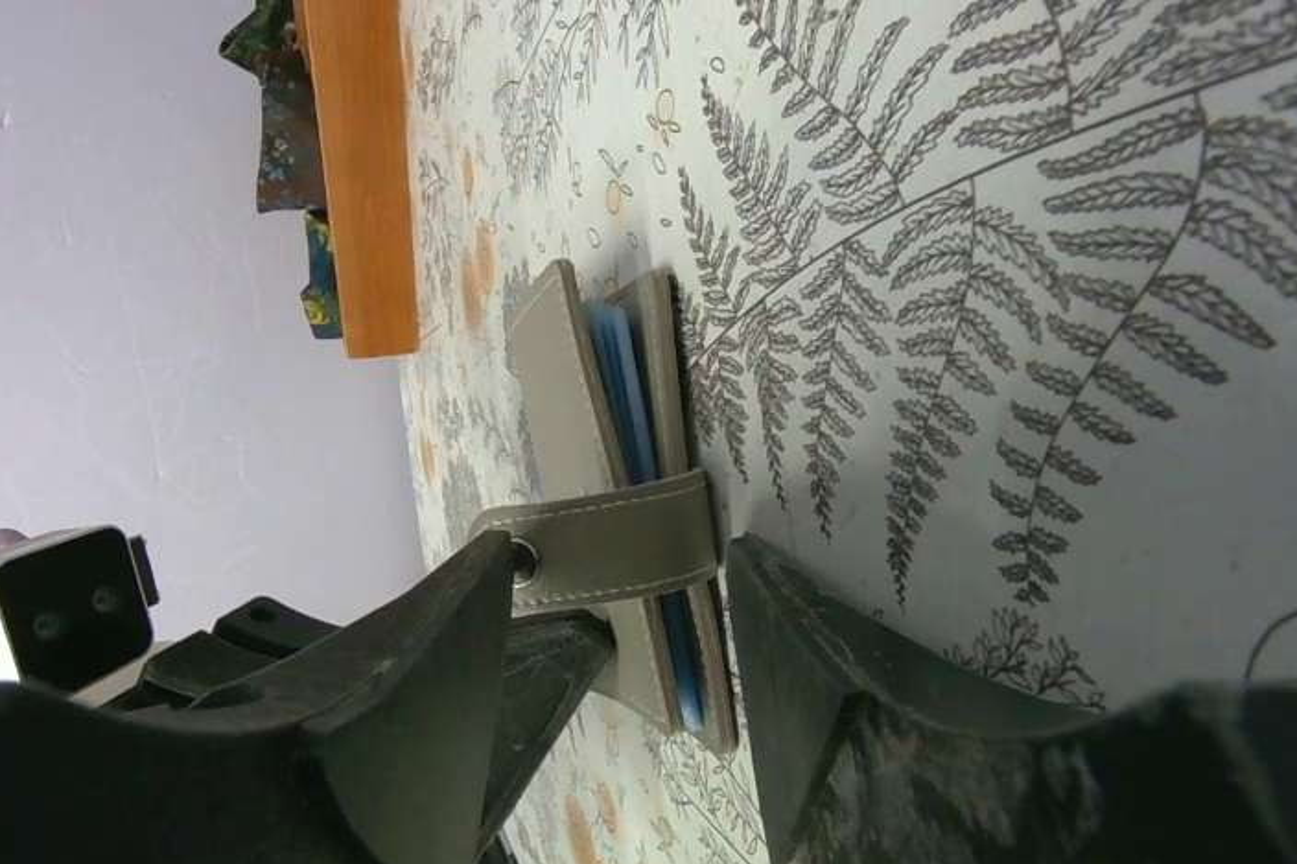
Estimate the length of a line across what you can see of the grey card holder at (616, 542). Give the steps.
Real size ≈ 4.6 cm
Opposite edges: (475, 523), (710, 500)
Size in pixels = √((710 - 475)² + (523 - 500)²) = 236 px
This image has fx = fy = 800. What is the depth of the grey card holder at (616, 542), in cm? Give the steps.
Distance from the camera = focal length · real size / size in pixels = 800 · 4.6 / 236 = 15.6 cm
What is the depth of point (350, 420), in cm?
74.8
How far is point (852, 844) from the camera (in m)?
0.071
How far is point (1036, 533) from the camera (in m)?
0.089
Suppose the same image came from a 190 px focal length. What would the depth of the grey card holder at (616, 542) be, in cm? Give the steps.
Distance from the camera = focal length · real size / size in pixels = 190 · 4.6 / 236 = 3.7 cm
